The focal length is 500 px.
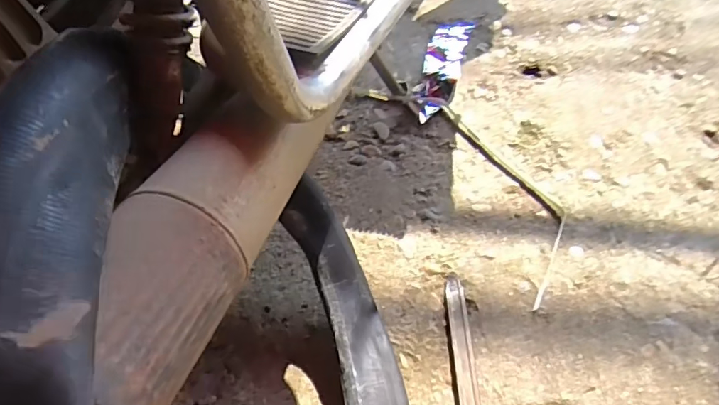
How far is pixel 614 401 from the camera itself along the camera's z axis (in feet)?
2.02

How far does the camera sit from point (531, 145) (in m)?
0.87

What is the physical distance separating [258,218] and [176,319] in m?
0.09

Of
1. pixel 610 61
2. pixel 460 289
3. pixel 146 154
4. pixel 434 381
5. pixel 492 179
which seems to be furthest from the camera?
pixel 610 61

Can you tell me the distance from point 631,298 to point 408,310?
0.30m

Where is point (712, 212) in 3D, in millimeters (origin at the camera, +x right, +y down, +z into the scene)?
(538, 16, 769)

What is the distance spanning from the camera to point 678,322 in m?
0.67

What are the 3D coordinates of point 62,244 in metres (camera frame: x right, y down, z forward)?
(-0.141, 0.020, 0.239)

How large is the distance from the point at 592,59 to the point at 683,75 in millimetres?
162

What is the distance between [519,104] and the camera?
932mm

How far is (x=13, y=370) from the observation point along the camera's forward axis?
196 mm

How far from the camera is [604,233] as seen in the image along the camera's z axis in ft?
2.49

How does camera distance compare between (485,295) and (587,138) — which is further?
(587,138)

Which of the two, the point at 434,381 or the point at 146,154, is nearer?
the point at 146,154

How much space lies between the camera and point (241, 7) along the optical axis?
207mm

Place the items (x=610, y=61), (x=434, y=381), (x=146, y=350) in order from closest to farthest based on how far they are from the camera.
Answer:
(x=146, y=350) → (x=434, y=381) → (x=610, y=61)

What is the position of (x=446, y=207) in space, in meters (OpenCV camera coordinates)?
(0.137, 0.007, 0.795)

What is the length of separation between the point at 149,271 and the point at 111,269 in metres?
0.02

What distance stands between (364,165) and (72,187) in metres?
0.62

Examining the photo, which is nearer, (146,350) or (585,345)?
(146,350)

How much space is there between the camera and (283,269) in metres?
0.75

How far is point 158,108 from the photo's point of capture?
37.2 cm

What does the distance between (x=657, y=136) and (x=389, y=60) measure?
0.51 meters
